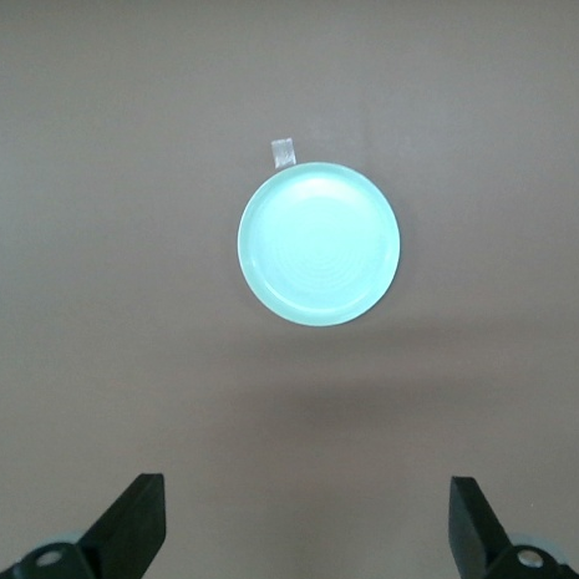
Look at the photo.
Operator: How far ahead, along the approach direction, is the plate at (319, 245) from the gripper fingers?
a. 4300mm b. 1963mm c. 409mm d. 896mm
Robot: c
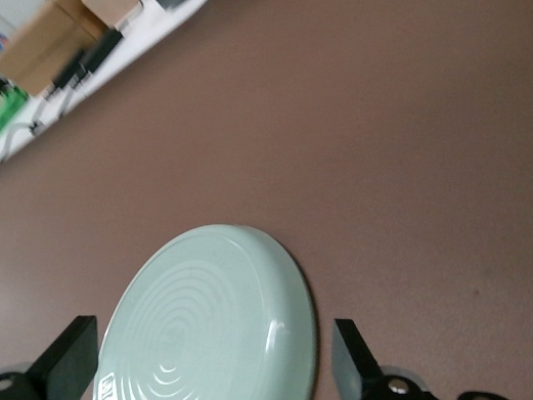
Operator: How far ahead, along the approach direction, is the plate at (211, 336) from the gripper fingers?
a. 72mm b. 215mm c. 42mm d. 125mm
Robot: a
